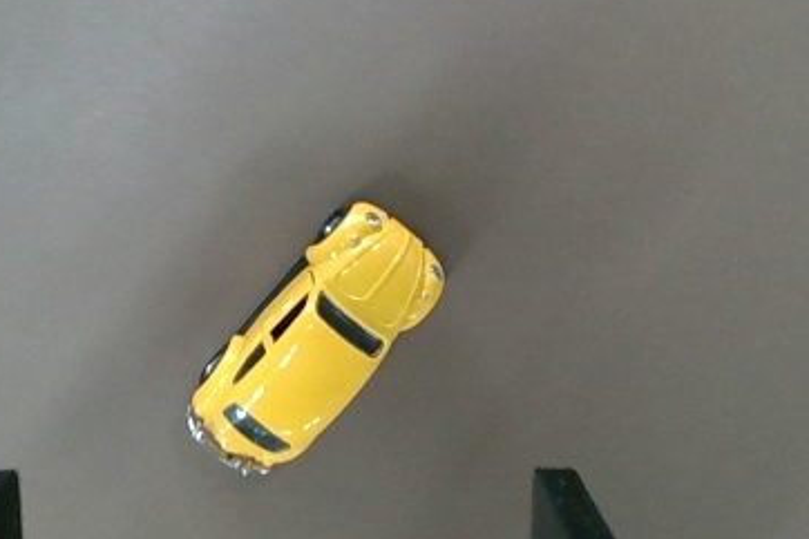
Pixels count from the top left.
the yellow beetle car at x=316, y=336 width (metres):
0.046
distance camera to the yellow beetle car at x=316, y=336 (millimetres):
296
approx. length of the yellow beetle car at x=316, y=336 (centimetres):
11.1
